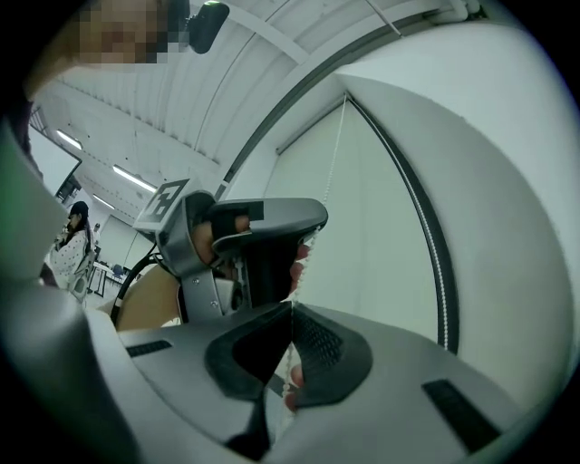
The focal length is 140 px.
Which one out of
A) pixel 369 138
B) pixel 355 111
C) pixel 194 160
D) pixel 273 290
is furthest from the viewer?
pixel 194 160

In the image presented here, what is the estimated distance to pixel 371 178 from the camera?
0.371 m

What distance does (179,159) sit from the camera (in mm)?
1522

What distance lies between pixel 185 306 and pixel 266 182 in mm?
1052

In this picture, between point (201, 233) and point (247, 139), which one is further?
point (247, 139)

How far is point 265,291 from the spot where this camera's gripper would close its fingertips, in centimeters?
3.3

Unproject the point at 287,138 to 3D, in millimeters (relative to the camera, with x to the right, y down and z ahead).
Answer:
(-35, -881, 1128)

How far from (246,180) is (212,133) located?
1.165 metres

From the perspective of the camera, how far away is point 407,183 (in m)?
0.269

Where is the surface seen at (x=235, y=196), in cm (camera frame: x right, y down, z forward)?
(-36.0, -23.4, 82.4)

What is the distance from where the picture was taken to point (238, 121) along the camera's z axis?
1.185 metres

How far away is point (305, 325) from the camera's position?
0.086 meters

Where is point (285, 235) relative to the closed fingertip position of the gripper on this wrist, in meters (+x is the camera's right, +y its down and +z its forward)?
(0.002, -0.051, 0.006)

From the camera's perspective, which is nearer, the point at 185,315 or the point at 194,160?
the point at 185,315

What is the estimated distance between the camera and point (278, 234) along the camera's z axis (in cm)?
10.8

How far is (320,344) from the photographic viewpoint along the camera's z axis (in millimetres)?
71

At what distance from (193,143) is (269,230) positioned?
230.2cm

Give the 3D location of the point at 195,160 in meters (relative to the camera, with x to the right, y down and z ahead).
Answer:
(-1.417, -1.061, 1.640)

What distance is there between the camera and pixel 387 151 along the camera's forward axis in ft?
1.136

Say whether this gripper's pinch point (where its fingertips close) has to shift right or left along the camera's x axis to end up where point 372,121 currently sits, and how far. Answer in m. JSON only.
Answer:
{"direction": "right", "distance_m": 0.359}

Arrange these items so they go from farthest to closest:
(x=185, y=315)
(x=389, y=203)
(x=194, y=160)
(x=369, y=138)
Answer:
(x=194, y=160)
(x=369, y=138)
(x=389, y=203)
(x=185, y=315)

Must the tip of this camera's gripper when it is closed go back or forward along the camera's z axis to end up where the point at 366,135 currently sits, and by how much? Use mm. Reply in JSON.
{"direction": "forward", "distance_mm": 345}

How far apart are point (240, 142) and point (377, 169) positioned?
1.613 m

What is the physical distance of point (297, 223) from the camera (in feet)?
0.365

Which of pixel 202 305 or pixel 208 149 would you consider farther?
pixel 208 149

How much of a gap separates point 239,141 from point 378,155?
1.593 metres

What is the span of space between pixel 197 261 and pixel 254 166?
1087 millimetres
